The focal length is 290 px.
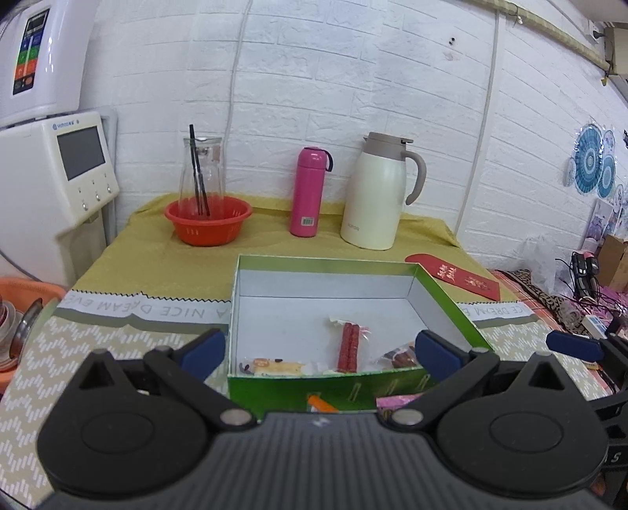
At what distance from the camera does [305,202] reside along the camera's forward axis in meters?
0.631

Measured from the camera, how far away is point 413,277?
0.459 metres

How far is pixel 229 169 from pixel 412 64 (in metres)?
0.523

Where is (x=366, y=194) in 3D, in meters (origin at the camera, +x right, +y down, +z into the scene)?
(0.093, -0.144, 0.620)

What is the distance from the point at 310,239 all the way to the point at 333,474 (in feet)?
2.062

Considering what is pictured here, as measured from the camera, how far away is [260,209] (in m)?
0.682

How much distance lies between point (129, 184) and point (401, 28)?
77.8 centimetres

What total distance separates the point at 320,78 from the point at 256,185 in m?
0.297

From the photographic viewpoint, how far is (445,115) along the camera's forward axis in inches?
25.96

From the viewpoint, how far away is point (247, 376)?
210 mm

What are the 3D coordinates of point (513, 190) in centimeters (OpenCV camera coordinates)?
(62.5, -23.1, 79.8)

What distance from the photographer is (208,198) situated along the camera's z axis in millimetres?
537

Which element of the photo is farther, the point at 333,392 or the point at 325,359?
the point at 325,359

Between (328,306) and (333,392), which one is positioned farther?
(328,306)

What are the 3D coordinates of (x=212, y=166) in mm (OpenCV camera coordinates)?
(-214, -180, 511)

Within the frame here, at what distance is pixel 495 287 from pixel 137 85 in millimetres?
942

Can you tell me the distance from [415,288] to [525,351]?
0.225 m

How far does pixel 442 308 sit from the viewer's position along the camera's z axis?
38.4 centimetres

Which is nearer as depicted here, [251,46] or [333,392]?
[333,392]

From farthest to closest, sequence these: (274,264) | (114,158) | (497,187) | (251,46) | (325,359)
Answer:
(497,187) → (114,158) → (251,46) → (274,264) → (325,359)

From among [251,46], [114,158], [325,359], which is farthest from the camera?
[114,158]

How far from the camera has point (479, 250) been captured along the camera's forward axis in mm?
880

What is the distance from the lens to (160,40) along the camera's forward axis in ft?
1.467
